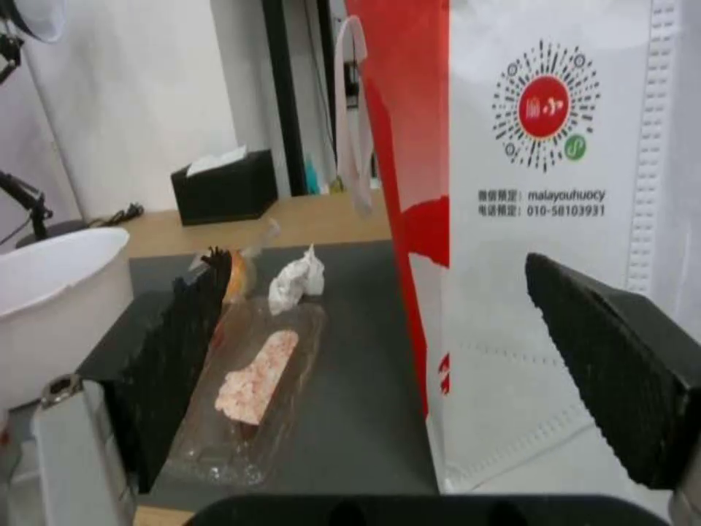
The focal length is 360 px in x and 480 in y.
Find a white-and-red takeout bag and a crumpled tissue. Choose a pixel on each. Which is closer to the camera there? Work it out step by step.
White-and-red takeout bag: at (555, 220), depth: about 18.0 cm
Crumpled tissue: at (296, 282), depth: about 48.7 cm
Compare the depths: 18.0 < 48.7
Closer to the camera: white-and-red takeout bag
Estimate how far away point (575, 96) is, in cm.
16.7
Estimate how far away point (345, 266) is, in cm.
55.1
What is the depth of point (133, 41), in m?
0.828
